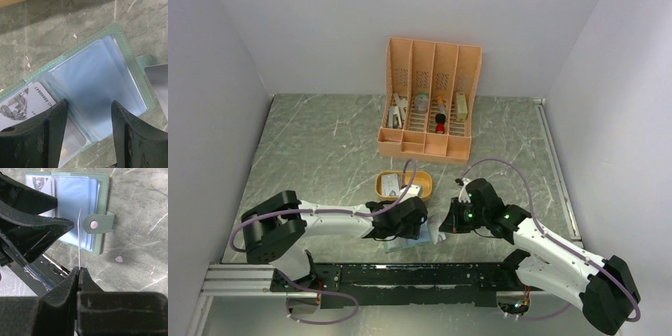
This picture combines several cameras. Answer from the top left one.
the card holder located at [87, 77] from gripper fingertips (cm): 2.6
